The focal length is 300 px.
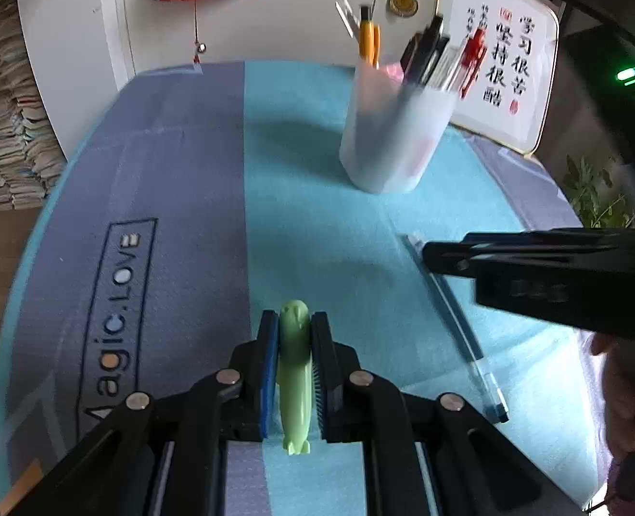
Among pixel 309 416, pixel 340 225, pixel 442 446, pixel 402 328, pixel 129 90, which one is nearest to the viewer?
pixel 442 446

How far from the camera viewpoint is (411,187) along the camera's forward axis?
229 millimetres

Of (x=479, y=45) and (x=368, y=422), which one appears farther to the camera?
(x=479, y=45)

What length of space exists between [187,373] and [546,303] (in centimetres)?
15.7

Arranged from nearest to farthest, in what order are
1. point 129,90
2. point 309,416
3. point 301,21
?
point 309,416 → point 129,90 → point 301,21

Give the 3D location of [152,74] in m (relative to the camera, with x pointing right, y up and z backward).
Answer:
(-0.232, 0.262, -0.313)

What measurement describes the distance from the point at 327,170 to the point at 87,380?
225 millimetres

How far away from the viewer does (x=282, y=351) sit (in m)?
0.115

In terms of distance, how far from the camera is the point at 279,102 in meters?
0.286

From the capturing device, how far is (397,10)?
0.440 m

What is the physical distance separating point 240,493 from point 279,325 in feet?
0.287

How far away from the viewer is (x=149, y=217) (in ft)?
0.592

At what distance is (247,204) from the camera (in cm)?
20.0

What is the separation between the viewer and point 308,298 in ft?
0.551

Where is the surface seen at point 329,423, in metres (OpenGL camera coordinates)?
(0.004, -0.043, -0.067)

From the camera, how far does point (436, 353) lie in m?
0.159

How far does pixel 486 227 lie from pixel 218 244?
21.6 cm

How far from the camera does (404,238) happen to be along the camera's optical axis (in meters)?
0.204

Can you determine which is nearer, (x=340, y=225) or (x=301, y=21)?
(x=340, y=225)

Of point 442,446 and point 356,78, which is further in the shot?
point 356,78

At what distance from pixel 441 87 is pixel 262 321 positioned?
169 millimetres

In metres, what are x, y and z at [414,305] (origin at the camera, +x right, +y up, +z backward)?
(0.061, -0.029, -0.175)

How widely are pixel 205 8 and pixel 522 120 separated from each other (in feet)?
1.942
